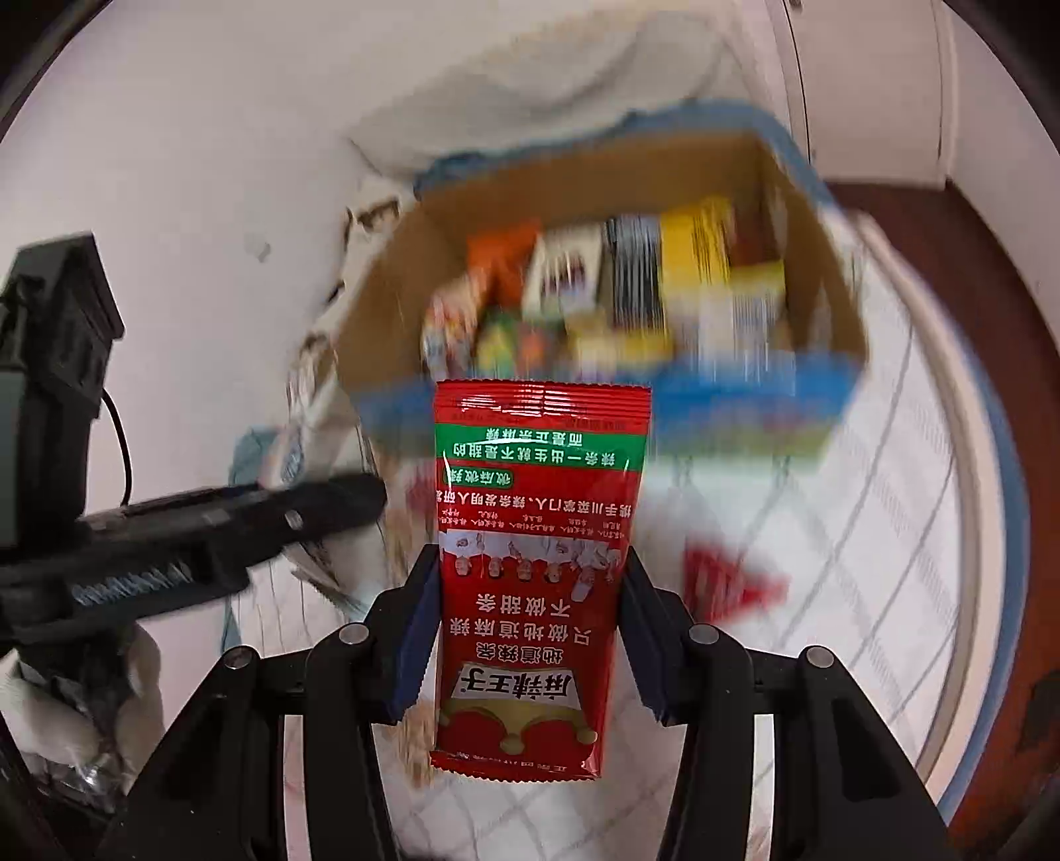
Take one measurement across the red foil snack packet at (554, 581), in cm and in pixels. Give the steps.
True size ≈ 4.5 cm
Opposite edges: (442, 579), (620, 583)
Size in pixels = sqrt((620 - 442)^2 + (583 - 579)^2) = 178 px
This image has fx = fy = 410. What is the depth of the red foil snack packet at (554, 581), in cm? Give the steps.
Depth = focal length * true size / size in pixels = 410 * 4.5 / 178 = 10.4 cm
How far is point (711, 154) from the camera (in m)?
0.247
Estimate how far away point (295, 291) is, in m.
1.057
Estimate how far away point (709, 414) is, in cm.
18.9
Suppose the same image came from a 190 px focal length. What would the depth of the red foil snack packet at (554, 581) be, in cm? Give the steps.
Depth = focal length * true size / size in pixels = 190 * 4.5 / 178 = 4.8 cm
